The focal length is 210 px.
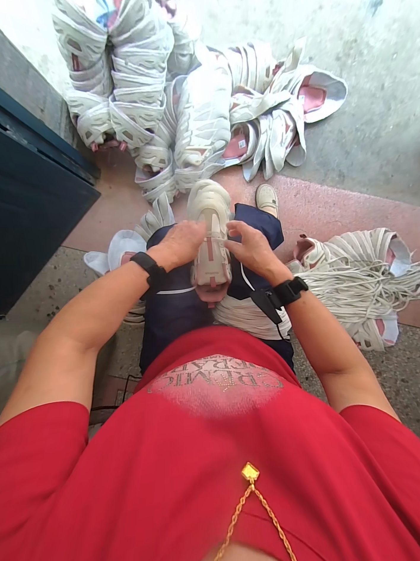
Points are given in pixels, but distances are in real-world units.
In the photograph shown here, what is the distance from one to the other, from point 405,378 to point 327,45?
1647mm

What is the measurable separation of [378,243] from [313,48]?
3.343 feet

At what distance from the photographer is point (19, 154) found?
58.1cm

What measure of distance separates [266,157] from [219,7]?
0.861 m

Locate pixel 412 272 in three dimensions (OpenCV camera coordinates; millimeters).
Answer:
(899, -34, 933)

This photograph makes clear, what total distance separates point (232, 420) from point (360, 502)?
0.107 m

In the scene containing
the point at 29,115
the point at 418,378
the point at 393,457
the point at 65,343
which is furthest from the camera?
the point at 418,378

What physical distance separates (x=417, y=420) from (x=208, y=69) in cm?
183.8

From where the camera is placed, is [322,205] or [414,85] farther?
[414,85]

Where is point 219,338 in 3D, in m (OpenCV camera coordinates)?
(0.018, 0.106, 0.383)

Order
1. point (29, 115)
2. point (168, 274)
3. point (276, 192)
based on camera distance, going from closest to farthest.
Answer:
point (168, 274) < point (29, 115) < point (276, 192)

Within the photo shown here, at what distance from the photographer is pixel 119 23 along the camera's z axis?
62.2cm

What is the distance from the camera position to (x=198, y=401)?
213mm

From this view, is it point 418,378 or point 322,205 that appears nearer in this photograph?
point 322,205

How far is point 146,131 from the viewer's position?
0.715m

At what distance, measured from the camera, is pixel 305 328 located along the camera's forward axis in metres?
0.336

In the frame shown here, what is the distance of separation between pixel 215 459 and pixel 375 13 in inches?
74.98

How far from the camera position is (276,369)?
368mm

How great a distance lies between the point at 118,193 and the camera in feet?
3.065

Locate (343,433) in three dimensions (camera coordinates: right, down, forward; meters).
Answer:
(0.131, 0.151, 0.207)

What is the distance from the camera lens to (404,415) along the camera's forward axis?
3.369ft

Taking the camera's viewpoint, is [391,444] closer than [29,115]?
Yes

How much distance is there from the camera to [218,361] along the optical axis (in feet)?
0.952
